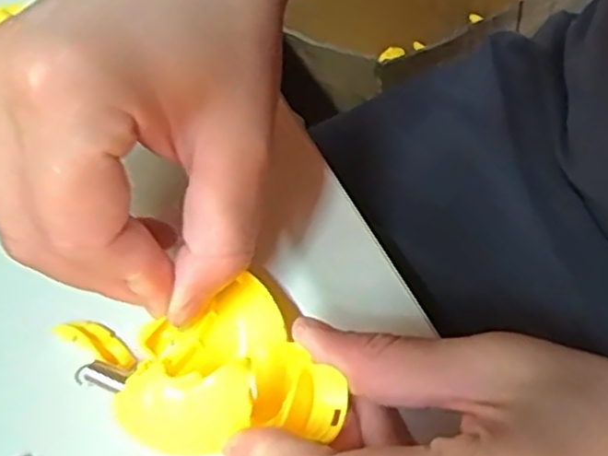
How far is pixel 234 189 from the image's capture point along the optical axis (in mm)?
207

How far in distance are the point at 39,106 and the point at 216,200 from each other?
0.170ft

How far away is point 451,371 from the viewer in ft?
0.58

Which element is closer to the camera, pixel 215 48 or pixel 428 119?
pixel 215 48

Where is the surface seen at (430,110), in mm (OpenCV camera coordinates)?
(71, -65, 376)

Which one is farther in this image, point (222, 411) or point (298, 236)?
point (298, 236)

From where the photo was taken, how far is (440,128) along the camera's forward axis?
0.36 meters

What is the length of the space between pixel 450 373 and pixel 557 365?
0.03 meters

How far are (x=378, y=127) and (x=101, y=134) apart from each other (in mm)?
211

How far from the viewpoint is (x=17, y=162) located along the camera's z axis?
0.19m

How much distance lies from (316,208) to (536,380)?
12.0 centimetres

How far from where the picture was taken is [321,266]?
0.25m

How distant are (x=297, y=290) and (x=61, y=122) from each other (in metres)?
0.10

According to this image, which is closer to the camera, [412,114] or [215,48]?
[215,48]

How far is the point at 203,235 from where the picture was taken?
0.21 m

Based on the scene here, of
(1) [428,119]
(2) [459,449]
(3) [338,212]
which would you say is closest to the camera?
(2) [459,449]

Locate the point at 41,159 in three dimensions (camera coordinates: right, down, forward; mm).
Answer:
(-61, -16, 182)

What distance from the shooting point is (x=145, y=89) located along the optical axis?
0.18m

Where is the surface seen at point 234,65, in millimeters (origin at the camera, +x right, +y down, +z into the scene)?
(-18, -45, 201)

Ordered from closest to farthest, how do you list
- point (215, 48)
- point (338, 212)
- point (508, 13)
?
point (215, 48), point (338, 212), point (508, 13)

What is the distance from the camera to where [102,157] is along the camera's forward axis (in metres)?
0.18

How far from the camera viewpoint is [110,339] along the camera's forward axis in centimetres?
24.5
